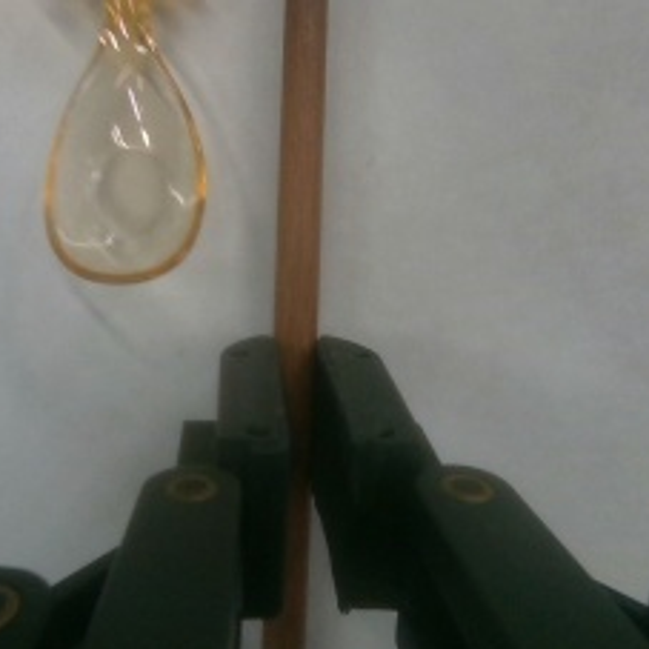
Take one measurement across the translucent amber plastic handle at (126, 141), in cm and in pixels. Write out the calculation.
Real span ≈ 2.6 cm
Opposite edges: (55, 141), (198, 141)
Span in pixels = 198 - 55 = 143 px
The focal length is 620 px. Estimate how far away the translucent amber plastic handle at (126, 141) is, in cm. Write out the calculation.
Depth = focal length × real span / span in pixels = 620 × 2.6 / 143 = 11.3 cm
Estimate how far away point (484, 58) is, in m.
0.111
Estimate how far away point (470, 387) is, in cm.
11.6
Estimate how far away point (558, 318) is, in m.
0.114
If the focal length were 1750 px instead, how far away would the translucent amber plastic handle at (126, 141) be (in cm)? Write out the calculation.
Depth = focal length × real span / span in pixels = 1750 × 2.6 / 143 = 31.8 cm
